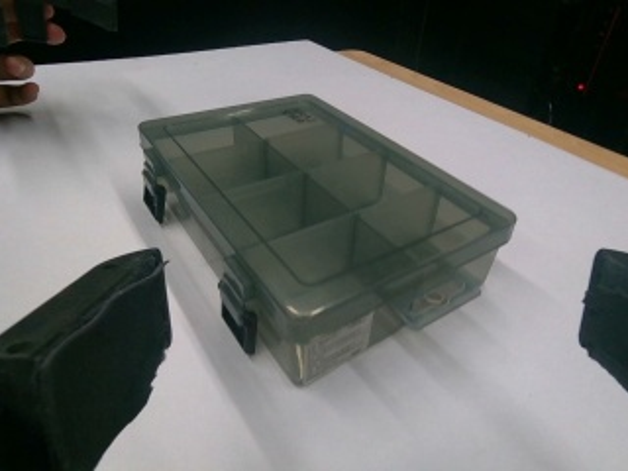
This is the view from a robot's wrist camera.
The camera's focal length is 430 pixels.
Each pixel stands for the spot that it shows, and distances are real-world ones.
Euclidean the spot at column 456, row 334–the spot at column 566, row 93: 174.2 cm
Euclidean the spot at column 591, row 324–the spot at column 193, row 291: 18.6 cm
Euclidean the spot at column 485, row 142–the spot at column 501, row 373: 26.3 cm
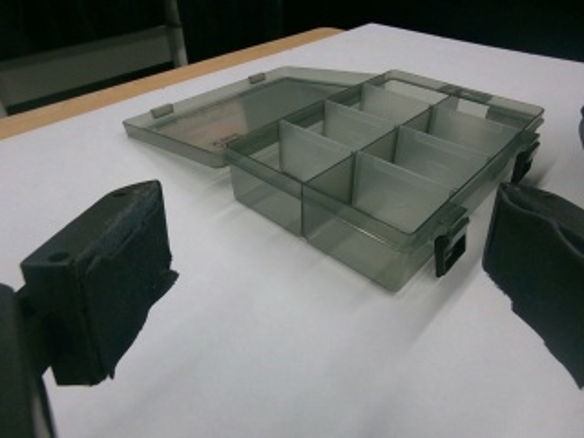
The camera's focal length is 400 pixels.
Euclidean the spot at column 345, row 329–the spot at column 103, row 52: 170.5 cm
Euclidean the spot at column 59, row 344–the spot at column 265, row 218: 18.9 cm
Euclidean the spot at column 305, row 329–the spot at column 528, row 349: 10.1 cm
